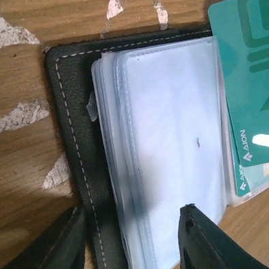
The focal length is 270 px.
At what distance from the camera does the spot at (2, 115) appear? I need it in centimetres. Somewhere near 7.6 centimetres.
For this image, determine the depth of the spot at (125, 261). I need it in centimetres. The depth is 11.2 centimetres.
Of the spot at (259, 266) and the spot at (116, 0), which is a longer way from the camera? The more distant is the spot at (116, 0).
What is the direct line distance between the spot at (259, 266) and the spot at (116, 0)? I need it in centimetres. ~8.9 centimetres
